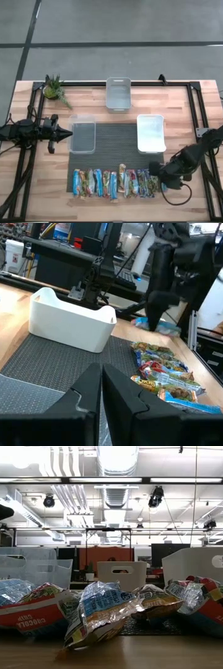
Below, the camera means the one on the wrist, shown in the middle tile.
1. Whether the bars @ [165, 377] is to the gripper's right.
yep
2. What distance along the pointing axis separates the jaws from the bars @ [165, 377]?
243 millimeters
